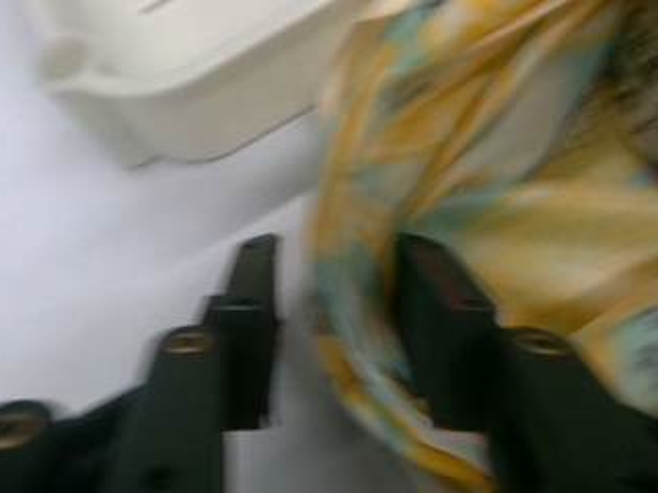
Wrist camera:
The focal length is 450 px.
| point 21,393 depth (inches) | 4.3 |
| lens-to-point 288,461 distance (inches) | 4.0 |
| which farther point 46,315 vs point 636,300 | point 46,315 |
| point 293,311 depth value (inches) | 4.4 |
